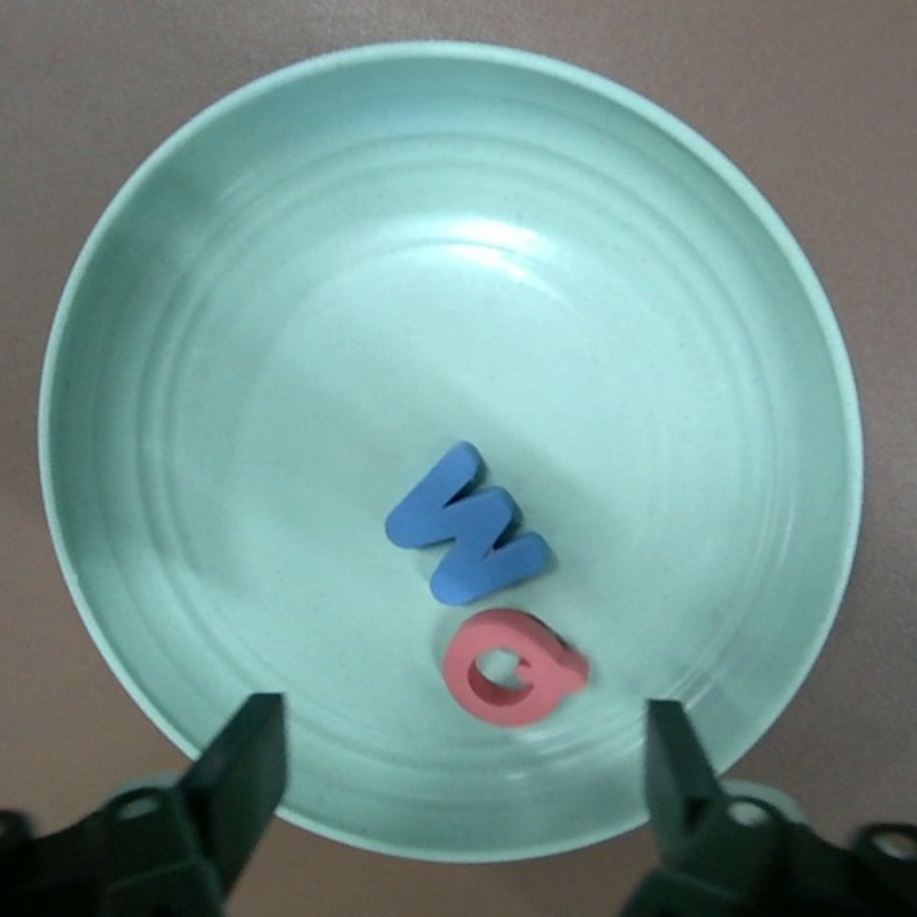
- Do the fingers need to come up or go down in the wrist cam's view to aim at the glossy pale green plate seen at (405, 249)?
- It has to go up to point at the glossy pale green plate.
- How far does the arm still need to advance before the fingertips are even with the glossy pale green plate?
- Still 32 mm.
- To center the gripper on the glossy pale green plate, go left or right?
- Looks like left.
